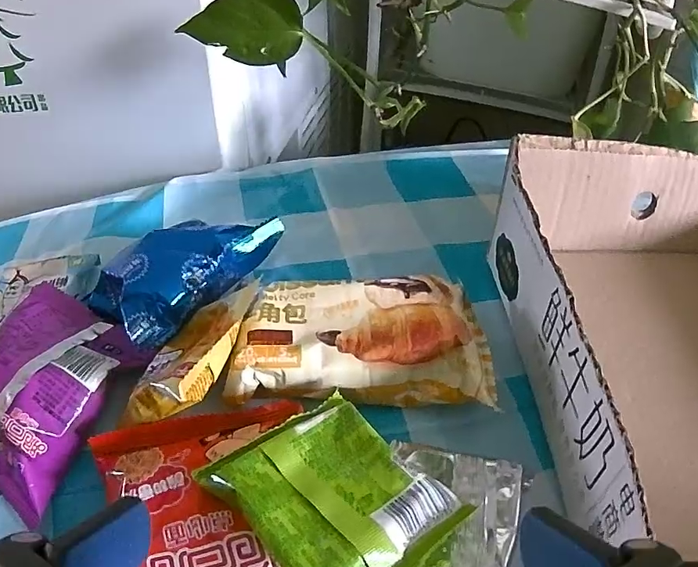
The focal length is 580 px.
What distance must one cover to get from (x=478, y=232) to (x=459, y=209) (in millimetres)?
28

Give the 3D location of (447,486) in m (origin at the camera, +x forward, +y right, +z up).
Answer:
(0.211, 0.038, -0.077)

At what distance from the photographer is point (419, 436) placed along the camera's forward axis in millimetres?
261

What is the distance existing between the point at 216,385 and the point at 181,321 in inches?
1.34

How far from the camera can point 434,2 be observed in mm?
326

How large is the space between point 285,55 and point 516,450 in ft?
0.763

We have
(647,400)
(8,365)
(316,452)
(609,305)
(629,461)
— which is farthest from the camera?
(609,305)

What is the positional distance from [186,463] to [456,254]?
0.715 feet

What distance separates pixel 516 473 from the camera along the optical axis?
0.221 metres

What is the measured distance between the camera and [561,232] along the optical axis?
33.0 cm

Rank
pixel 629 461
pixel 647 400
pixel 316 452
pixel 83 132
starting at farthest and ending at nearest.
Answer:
pixel 83 132 → pixel 647 400 → pixel 316 452 → pixel 629 461

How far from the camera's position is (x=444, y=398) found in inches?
10.11

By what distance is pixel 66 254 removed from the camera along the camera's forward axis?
1.173ft

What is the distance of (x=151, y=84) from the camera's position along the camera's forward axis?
1.271 feet

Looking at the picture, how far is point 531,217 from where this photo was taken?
27.1 centimetres

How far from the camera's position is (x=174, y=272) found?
264 mm

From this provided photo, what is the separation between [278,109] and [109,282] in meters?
0.284

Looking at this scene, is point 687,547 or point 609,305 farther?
point 609,305

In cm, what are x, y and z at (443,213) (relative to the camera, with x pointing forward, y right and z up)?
(40.0, 6.5, 4.9)

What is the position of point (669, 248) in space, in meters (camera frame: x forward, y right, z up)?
(0.344, 0.211, 0.028)

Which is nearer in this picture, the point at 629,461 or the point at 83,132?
the point at 629,461

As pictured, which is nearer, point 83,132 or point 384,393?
point 384,393

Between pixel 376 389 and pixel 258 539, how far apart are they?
87 mm
